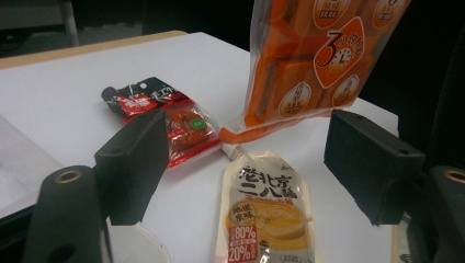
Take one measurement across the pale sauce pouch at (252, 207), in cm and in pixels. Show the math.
True size: about 8.9 cm
Endpoints: (220, 207), (309, 207)
Size in pixels = 309 - 220 = 89 px
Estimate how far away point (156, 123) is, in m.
0.091
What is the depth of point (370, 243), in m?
0.230
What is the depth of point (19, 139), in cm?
17.4
